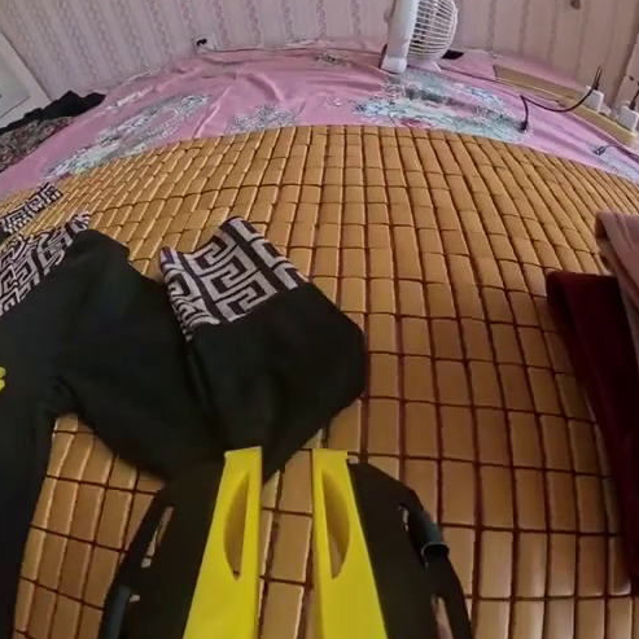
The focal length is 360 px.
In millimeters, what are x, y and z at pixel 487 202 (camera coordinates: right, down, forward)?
(166, -126, 356)

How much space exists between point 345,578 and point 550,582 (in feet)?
0.518

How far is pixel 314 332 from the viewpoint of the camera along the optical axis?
0.790 feet

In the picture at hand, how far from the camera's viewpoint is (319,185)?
38.1 cm

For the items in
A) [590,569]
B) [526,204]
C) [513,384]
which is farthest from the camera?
[526,204]

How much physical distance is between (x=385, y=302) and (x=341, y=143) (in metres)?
0.283

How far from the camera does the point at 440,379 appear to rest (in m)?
0.219

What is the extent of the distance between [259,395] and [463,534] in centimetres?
13.8

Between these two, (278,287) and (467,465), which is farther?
(278,287)

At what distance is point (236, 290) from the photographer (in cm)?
27.5

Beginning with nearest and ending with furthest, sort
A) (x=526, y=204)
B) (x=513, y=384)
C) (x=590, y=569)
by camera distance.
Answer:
(x=590, y=569), (x=513, y=384), (x=526, y=204)

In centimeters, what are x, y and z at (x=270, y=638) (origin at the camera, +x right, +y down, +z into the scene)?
(-2.1, 14.7, 12.4)

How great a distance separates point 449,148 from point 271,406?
409mm

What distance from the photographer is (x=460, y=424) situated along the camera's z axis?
0.197m

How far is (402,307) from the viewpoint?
0.849 ft

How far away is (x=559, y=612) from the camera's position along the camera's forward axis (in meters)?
0.123

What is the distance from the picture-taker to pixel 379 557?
2.61 inches

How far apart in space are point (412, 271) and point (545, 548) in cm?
20.8

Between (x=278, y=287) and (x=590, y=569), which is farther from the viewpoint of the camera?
(x=278, y=287)

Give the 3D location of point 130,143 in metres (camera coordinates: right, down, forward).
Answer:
(-0.308, -0.330, 0.576)

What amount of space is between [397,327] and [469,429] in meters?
0.084

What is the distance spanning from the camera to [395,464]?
0.601 feet

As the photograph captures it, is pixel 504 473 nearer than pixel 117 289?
Yes
